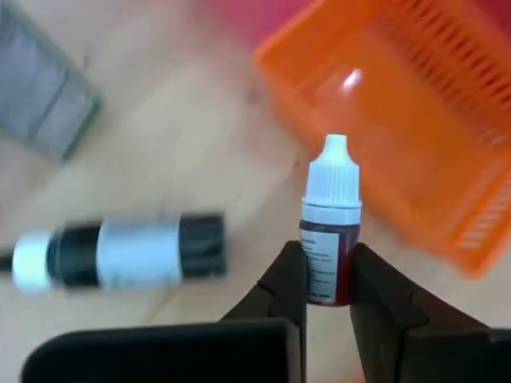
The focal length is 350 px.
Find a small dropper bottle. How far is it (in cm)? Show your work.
Location: (331, 202)
Edges: (323, 304), (337, 135)
Size in the image = sqrt((337 - 323)^2 + (304 - 135)^2) = 170 px
True size: about 4.7 cm
Distance = focal length * true size / size in the image = 350 * 4.7 / 170 = 9.7 cm
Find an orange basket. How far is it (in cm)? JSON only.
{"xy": [400, 73], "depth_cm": 23.1}
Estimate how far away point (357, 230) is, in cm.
9.7
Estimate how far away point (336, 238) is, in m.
0.094
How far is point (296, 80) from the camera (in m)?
0.212
